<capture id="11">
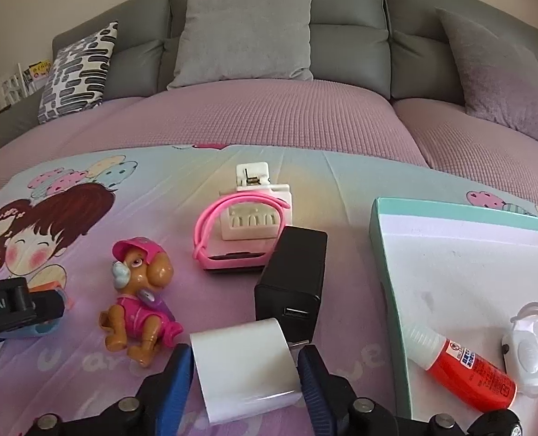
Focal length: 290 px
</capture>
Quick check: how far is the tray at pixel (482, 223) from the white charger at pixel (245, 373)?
approx 211 millimetres

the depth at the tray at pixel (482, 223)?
Estimated at 183 millimetres.

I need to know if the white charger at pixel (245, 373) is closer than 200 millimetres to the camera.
Yes.

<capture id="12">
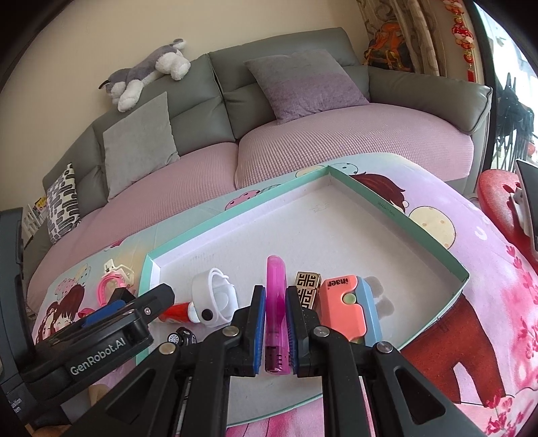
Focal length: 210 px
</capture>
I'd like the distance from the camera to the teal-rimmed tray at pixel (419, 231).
Looks like 156 millimetres.

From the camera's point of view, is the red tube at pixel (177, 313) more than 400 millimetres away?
No.

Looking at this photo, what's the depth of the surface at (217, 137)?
Roughly 824 millimetres from the viewpoint.

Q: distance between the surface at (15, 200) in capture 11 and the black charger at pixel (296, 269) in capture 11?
Looks like 419 millimetres.

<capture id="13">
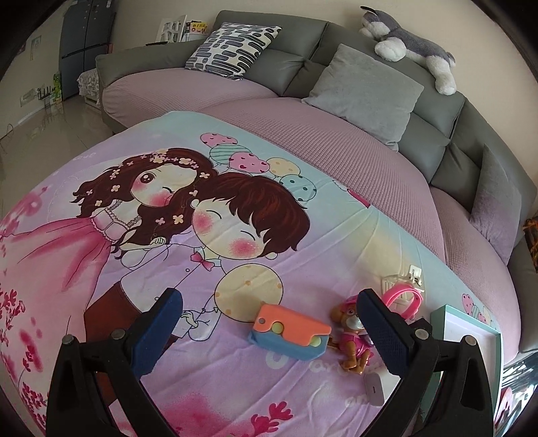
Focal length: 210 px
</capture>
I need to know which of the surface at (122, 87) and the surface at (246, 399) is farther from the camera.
The surface at (122, 87).

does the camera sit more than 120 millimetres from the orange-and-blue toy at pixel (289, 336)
Yes.

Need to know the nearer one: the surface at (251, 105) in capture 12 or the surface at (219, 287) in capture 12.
The surface at (219, 287) in capture 12 is closest.

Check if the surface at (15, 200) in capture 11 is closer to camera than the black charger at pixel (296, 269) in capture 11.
No.

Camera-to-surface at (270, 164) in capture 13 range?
I'd say 323 millimetres.

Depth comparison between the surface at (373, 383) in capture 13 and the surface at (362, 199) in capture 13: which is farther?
Probably the surface at (362, 199) in capture 13.

